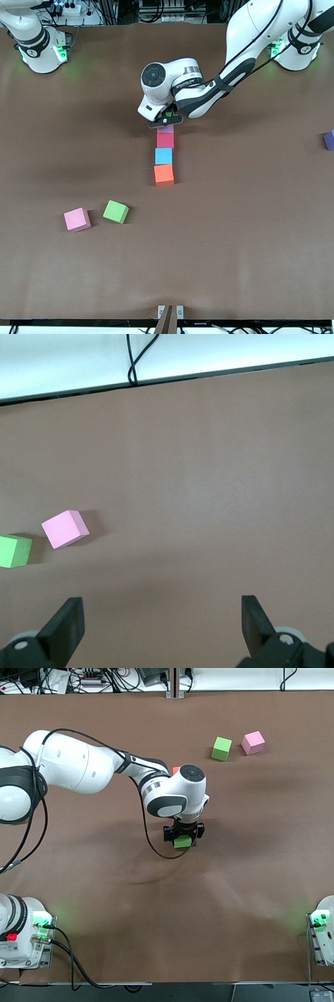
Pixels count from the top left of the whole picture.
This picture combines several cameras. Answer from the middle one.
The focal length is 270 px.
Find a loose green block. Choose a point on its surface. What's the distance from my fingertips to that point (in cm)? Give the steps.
Where the fingertips would meet: at (163, 600), depth ≈ 16.4 cm
Loose green block: at (6, 550), depth ≈ 54.7 cm
Ahead = object depth - fingertip depth = 54.7 - 16.4 = 38.3 cm
Right of the fingertips ≈ -34.5 cm
Down from the fingertips ≈ 4.0 cm
Straight-line distance = √(ahead² + right² + down²) = √(38.3² + (-34.5)² + 4.0²) = 51.7 cm
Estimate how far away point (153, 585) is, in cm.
60.0
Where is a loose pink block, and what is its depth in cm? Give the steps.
Pixel: (64, 529)
Edges: (58, 514), (73, 542)
Size in pixels = √((73 - 58)² + (542 - 514)²) = 32 px
Actual size ≈ 6.5 cm
Distance = focal length × actual size / size in pixels = 270 × 6.5 / 32 = 54.8 cm
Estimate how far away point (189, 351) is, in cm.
64.0
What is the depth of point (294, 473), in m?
0.620
